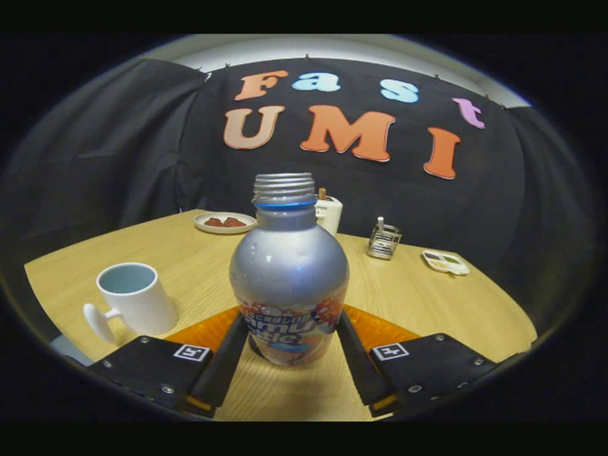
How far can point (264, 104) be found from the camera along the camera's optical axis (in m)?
0.744

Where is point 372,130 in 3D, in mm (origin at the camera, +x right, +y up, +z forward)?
(276, 436, 683)

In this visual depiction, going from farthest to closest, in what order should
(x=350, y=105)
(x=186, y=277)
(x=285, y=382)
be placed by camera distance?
(x=350, y=105) → (x=186, y=277) → (x=285, y=382)

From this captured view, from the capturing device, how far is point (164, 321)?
0.168 m

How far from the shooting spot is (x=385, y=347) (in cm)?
7.7

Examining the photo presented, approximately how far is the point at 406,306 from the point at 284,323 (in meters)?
0.318

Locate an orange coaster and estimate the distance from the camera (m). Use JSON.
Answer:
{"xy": [382, 329], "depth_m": 0.103}

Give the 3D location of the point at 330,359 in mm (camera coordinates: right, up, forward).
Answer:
(36, -178, 192)

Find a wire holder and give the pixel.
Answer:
(383,240)

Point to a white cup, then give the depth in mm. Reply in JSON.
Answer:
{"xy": [135, 297], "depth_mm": 129}

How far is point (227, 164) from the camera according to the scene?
34.39 inches

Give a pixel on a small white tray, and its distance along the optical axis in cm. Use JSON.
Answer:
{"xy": [446, 261], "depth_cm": 52.4}

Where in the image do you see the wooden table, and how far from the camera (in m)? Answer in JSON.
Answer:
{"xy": [433, 297], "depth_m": 0.344}

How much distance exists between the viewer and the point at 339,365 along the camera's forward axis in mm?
183

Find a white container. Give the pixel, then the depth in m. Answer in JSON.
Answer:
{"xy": [329, 213], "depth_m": 0.546}

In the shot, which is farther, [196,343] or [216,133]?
[216,133]

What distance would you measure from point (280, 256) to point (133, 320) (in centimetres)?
19.0

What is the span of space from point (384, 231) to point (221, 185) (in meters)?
0.761

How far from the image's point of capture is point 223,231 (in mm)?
599

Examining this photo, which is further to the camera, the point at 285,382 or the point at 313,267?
the point at 285,382

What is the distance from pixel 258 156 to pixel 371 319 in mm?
865

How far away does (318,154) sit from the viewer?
768 mm

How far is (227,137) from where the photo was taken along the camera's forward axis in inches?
32.76
